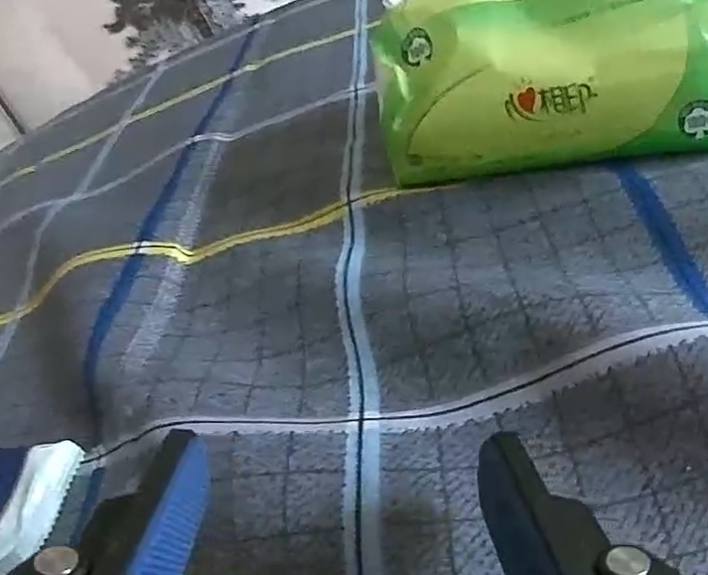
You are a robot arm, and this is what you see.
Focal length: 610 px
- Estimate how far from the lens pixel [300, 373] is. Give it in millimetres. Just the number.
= 188
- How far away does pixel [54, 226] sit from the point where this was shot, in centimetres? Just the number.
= 33.5
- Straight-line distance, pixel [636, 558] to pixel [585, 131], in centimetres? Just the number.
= 15.3
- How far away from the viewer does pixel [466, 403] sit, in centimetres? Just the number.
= 15.9
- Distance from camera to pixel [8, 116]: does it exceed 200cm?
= No.
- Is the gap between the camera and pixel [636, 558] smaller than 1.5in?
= No.
